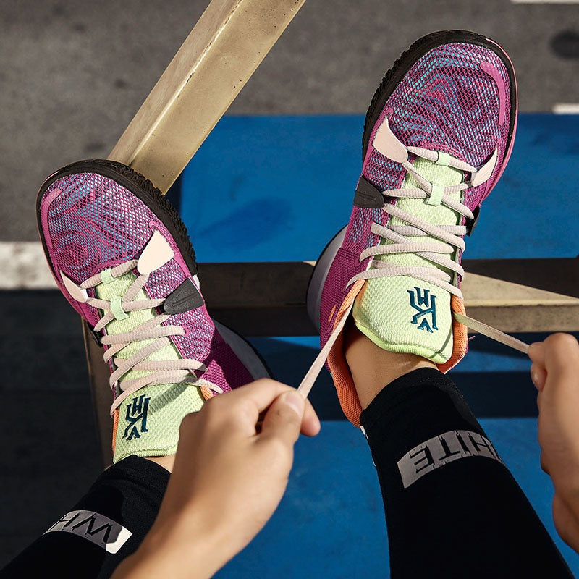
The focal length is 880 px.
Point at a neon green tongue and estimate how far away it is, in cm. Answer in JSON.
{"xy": [408, 295], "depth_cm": 56.3}
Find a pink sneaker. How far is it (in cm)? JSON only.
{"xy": [417, 204], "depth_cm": 59.7}
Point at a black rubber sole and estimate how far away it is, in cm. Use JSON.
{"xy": [137, 191], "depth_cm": 59.1}
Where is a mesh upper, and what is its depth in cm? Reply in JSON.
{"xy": [436, 124], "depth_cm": 59.6}
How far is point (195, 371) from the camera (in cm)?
59.4
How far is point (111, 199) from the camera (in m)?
0.594
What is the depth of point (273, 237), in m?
0.682
